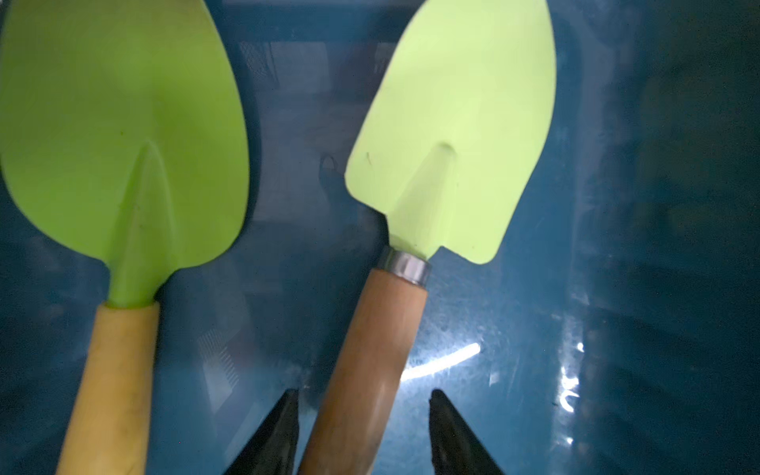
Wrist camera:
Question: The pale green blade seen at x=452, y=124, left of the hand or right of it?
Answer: right

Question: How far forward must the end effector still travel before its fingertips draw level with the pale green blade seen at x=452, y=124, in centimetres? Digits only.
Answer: 3.4

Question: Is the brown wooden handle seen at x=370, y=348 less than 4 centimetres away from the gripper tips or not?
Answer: Yes

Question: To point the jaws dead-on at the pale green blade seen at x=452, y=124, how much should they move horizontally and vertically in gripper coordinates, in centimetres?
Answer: right 2.9; up 7.8

